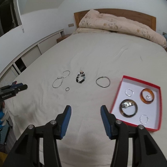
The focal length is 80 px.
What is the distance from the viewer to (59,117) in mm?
83

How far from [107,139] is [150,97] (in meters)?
0.249

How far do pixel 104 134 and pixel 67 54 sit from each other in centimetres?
65.9

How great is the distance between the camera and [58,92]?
374mm

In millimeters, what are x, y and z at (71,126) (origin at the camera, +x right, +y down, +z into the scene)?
(-43, 153, 249)

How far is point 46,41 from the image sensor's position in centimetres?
145.0

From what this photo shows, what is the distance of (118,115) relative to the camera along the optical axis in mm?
245

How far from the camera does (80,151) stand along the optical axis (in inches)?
7.14

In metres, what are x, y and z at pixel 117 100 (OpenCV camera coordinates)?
(0.133, 0.065, 0.286)

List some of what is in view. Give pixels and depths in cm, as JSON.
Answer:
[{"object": "red box", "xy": [119, 90], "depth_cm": 31.1}, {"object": "bed", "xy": [113, 61], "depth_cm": 46.9}]

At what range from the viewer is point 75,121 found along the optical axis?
261 millimetres

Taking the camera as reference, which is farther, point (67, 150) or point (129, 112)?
point (129, 112)

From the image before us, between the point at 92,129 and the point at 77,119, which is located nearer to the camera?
the point at 92,129

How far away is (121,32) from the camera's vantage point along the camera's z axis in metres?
0.976

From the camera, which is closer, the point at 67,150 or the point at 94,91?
the point at 67,150

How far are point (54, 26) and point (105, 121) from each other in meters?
2.101

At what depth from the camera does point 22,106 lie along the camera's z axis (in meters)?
0.346

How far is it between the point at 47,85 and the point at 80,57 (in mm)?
320
